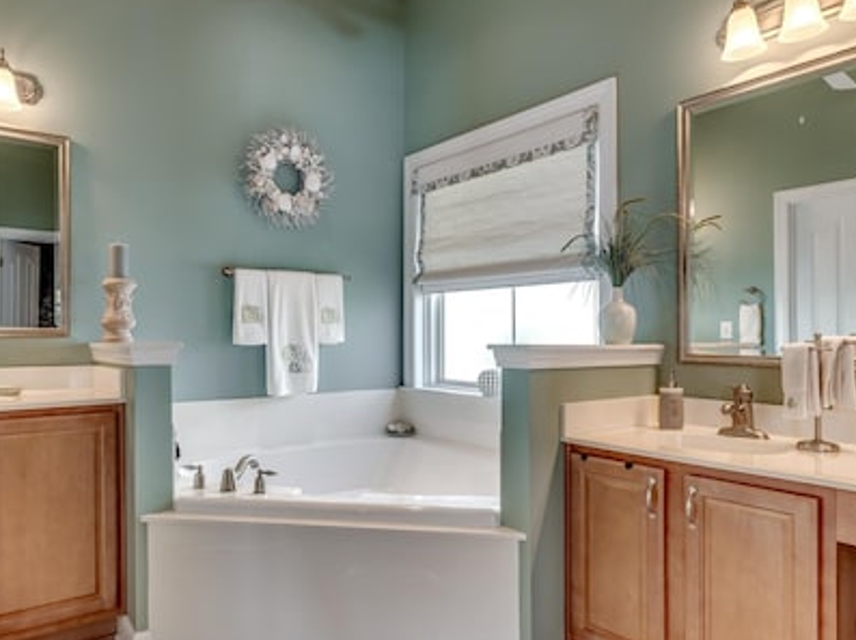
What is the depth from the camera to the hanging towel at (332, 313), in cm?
346.5
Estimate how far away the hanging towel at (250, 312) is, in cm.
321.3
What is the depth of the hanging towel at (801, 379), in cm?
185.9
